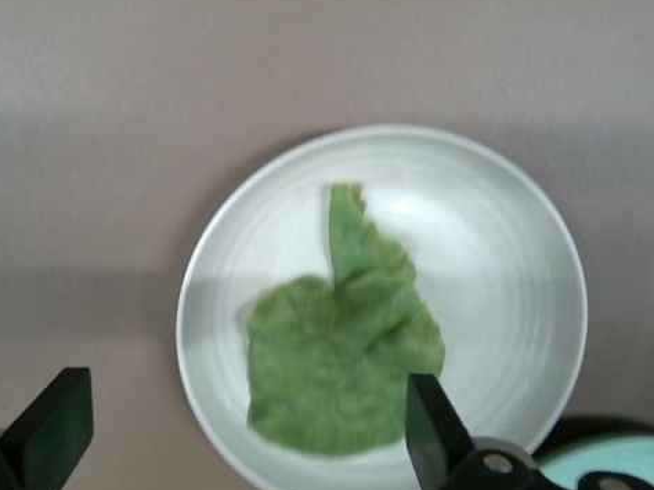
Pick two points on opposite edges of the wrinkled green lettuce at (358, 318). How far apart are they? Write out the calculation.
Actual span ≈ 12.0 cm
Edge pixels: (284, 445), (401, 246)
Span in the image = √((401 − 284)² + (445 − 246)²) = 231 px
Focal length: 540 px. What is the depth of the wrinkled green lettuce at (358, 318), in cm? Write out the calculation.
Distance = focal length × actual span / span in the image = 540 × 12.0 / 231 = 28.1 cm
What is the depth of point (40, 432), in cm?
11.9
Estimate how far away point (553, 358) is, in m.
0.268
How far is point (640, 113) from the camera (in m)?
0.269
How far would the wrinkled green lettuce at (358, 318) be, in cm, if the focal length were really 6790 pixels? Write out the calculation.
Distance = focal length × actual span / span in the image = 6790 × 12.0 / 231 = 352.7 cm
